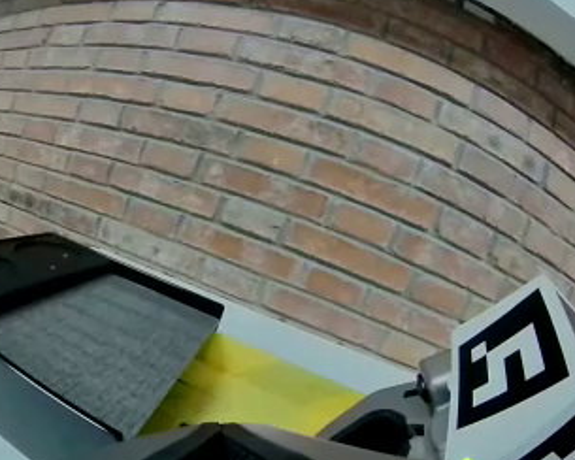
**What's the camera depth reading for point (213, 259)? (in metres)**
The depth at point (213, 259) is 0.511 m.

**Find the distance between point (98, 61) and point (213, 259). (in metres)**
The vector from point (98, 61) to point (213, 259) has a length of 0.495 m.

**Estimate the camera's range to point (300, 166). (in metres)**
The camera sees point (300, 166) at a depth of 0.501 m.

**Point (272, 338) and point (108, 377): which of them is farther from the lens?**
Of point (272, 338) and point (108, 377), the one with the larger depth is point (272, 338).

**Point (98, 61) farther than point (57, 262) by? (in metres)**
The difference in camera distance, point (98, 61) minus point (57, 262), is 0.269 m.

